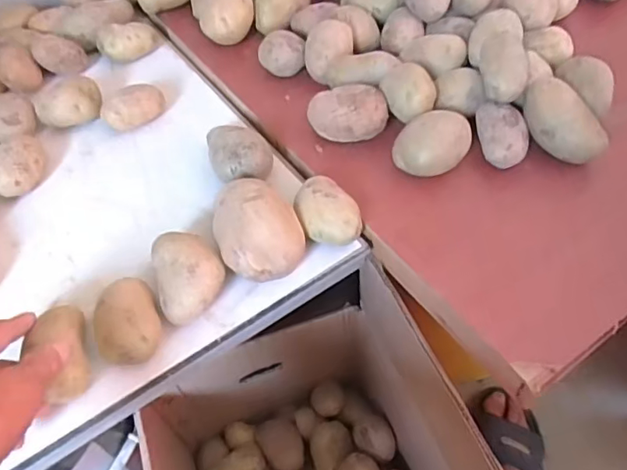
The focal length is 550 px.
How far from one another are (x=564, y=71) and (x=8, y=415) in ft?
1.88

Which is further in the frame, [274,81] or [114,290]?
[274,81]

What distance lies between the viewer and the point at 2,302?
490 millimetres

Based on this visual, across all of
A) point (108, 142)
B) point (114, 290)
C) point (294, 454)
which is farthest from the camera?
point (294, 454)

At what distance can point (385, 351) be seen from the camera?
0.61 metres

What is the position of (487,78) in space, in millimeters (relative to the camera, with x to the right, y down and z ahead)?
(168, -152, 537)

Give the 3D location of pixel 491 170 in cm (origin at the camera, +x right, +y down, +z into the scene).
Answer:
(17.3, -6.3, 54.1)

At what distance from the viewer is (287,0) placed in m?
0.66

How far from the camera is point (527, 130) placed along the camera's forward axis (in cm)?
54.0

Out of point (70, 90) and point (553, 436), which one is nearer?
point (70, 90)

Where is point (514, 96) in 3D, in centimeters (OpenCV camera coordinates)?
(19.4, -13.4, 53.6)

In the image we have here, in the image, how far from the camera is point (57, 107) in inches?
23.87

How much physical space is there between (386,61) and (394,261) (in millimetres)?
220

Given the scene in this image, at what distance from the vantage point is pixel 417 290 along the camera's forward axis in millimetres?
488

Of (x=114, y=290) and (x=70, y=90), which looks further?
(x=70, y=90)

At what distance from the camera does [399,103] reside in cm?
54.7

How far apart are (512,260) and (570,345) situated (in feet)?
0.31

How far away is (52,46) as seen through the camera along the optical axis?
64.8 centimetres

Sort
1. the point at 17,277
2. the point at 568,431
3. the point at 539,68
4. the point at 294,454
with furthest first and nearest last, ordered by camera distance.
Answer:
the point at 568,431, the point at 294,454, the point at 539,68, the point at 17,277

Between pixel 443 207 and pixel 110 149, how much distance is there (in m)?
0.37

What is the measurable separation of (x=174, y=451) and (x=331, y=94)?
44.2 centimetres

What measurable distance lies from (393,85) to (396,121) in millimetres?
36

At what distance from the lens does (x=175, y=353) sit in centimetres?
46.7
